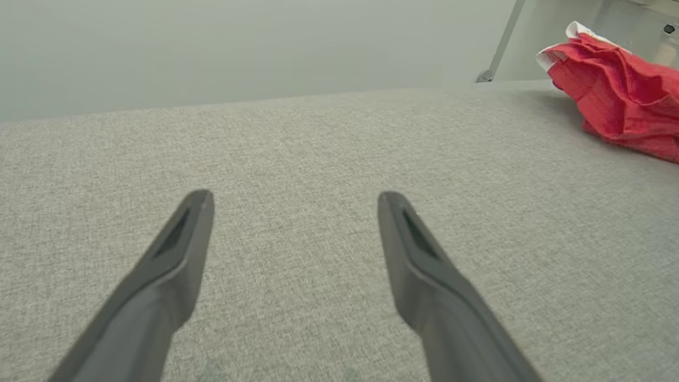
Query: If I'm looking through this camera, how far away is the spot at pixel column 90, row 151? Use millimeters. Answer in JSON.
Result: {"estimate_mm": 219}
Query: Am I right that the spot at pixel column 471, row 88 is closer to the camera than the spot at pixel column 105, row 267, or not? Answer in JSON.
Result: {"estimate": false}
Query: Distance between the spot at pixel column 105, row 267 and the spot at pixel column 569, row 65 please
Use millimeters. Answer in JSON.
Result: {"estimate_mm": 400}
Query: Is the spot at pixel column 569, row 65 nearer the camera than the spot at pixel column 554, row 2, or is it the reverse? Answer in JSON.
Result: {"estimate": "spot at pixel column 569, row 65"}
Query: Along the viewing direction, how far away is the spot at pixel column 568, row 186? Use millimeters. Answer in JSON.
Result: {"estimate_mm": 274}
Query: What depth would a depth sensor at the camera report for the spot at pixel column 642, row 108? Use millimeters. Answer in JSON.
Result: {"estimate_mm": 326}
